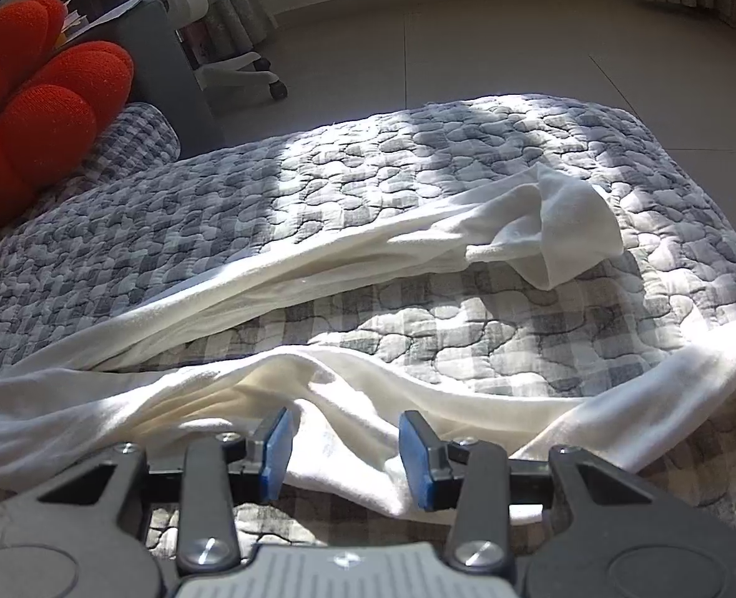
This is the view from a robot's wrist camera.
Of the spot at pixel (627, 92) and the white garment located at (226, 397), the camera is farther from the spot at pixel (627, 92).
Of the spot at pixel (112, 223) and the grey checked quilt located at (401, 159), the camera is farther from the spot at pixel (112, 223).
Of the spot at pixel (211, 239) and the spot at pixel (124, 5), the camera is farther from the spot at pixel (124, 5).
